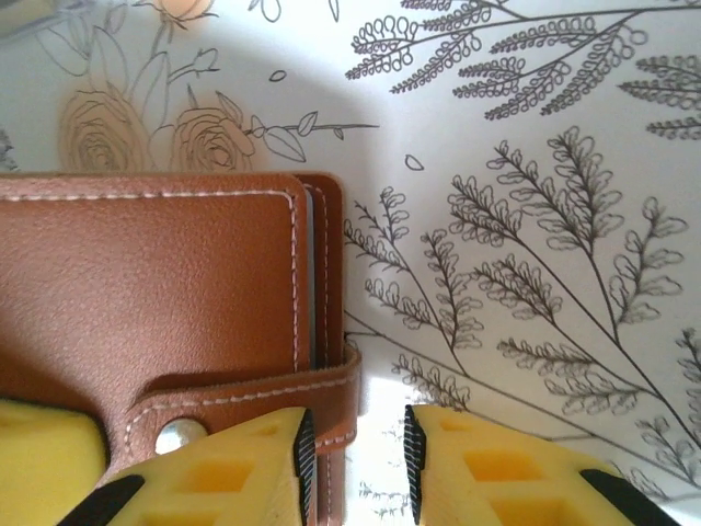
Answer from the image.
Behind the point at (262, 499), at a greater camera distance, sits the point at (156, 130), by 55 millimetres.
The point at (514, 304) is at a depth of 85 millimetres.
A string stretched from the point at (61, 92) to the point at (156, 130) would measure 38 millimetres.
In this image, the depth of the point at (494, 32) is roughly 73 millimetres.
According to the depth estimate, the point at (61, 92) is 124 millimetres from the camera.
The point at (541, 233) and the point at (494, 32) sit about 36 millimetres from each other.
